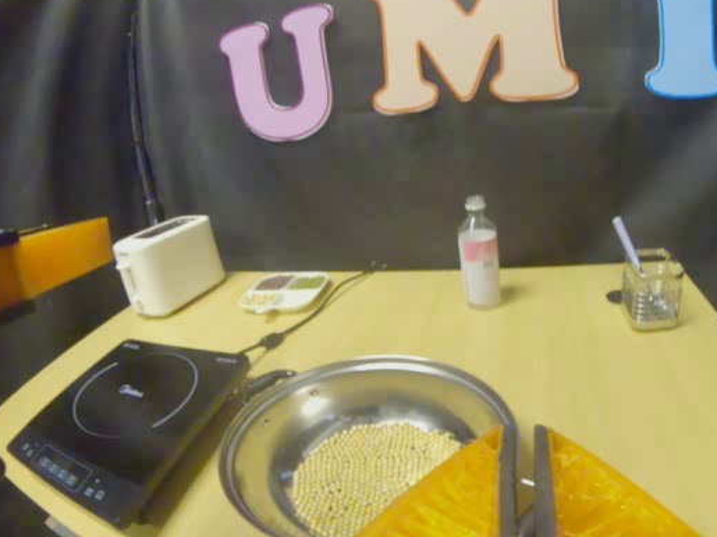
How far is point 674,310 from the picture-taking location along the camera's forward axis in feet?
1.658

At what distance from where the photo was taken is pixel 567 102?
666 millimetres

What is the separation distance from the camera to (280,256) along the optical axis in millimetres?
1042

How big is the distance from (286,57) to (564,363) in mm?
797

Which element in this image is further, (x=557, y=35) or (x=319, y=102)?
(x=319, y=102)

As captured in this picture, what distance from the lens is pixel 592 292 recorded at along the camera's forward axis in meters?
0.677

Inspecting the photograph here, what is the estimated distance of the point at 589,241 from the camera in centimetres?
78.0

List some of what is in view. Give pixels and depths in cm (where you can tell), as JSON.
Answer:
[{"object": "black induction cooktop", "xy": [124, 416]}, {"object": "steel pot", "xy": [326, 416], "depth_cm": 47.5}, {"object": "wooden table", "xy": [700, 402], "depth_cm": 36.7}]

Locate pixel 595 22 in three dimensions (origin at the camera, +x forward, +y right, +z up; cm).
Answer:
(57.7, 36.0, 47.9)

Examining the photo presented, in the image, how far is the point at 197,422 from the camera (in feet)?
1.525

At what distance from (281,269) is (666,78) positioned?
0.921 meters

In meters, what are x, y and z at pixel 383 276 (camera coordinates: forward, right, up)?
(0.933, 0.051, -0.018)

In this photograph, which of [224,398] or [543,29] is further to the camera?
[543,29]

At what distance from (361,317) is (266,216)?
15.09 inches

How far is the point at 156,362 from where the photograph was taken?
0.599 meters

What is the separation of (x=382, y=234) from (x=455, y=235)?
0.503 feet

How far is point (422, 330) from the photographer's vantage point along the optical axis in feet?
2.264
